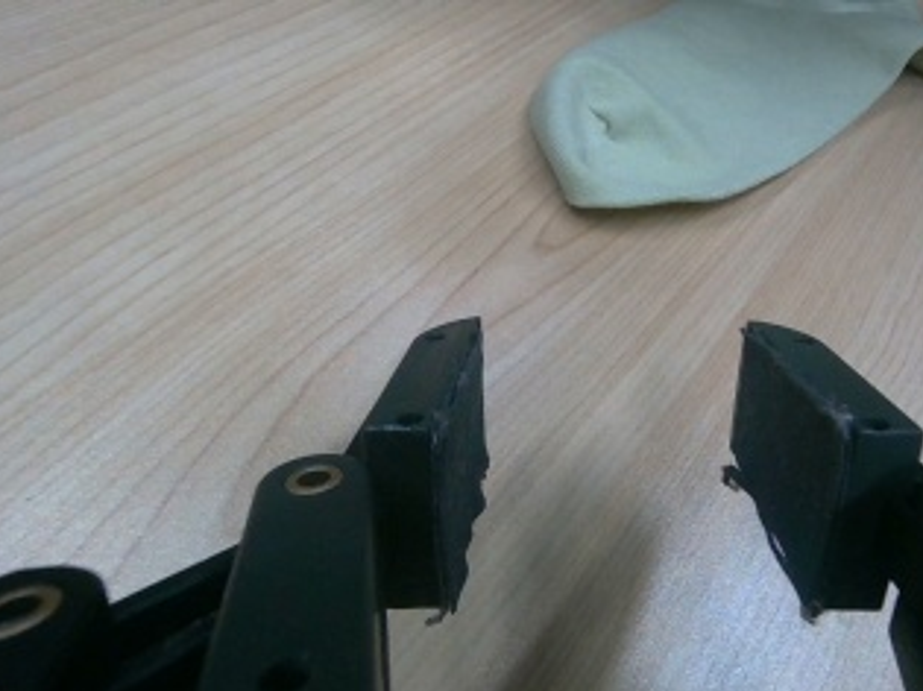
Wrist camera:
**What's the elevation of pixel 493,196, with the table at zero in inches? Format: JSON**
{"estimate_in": 0.0}

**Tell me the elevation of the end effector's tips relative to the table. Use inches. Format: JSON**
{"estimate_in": 0.7}

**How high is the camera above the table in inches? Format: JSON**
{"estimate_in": 4.5}

